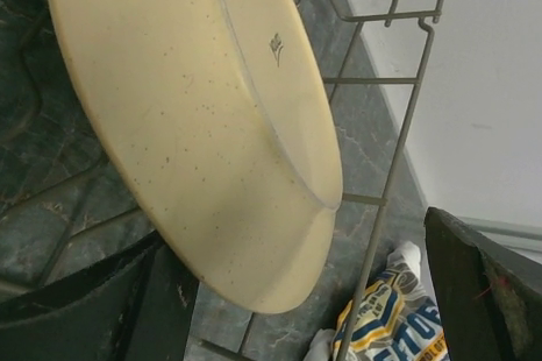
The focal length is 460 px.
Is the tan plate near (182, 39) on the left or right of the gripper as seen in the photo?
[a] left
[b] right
a
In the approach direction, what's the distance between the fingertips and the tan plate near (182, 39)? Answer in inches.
0.4 inches
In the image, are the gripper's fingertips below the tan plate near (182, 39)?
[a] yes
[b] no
a
